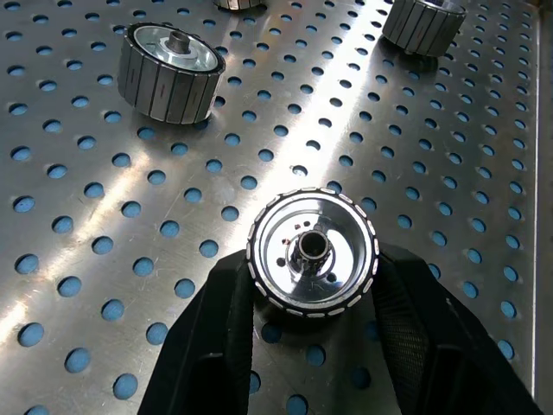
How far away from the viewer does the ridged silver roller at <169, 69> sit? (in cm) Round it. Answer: 12 centimeters
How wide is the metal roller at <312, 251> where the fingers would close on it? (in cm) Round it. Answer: 4 centimeters
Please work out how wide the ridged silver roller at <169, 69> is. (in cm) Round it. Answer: 3 centimeters
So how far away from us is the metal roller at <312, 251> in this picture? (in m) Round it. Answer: 0.09 meters
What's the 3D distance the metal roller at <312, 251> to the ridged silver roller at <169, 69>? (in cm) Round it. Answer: 8 centimeters
